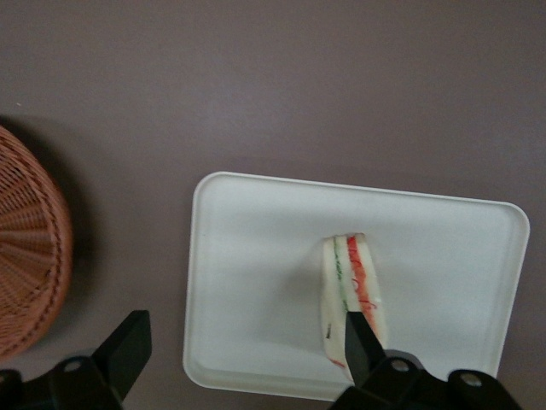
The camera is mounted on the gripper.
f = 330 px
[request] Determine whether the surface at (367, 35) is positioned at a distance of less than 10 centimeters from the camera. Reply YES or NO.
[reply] NO
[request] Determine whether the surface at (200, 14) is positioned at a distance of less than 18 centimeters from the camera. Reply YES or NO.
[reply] NO
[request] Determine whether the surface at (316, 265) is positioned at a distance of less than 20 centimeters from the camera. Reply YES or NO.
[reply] NO
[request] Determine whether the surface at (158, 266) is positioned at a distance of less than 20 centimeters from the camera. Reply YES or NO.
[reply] NO
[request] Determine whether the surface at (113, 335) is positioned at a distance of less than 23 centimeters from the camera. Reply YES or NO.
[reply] YES
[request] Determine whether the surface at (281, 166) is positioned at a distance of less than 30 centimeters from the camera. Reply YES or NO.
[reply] NO
